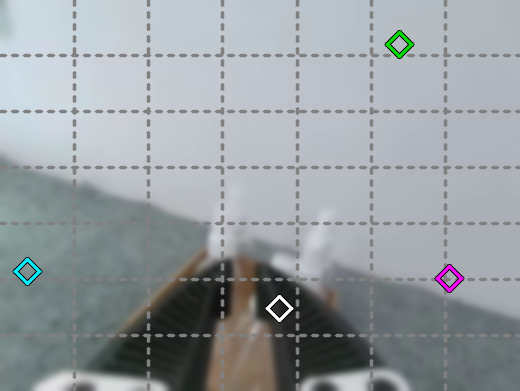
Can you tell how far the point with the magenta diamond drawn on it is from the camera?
460 mm
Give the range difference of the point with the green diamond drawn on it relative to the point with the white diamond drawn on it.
291 mm
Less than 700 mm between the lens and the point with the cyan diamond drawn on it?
yes
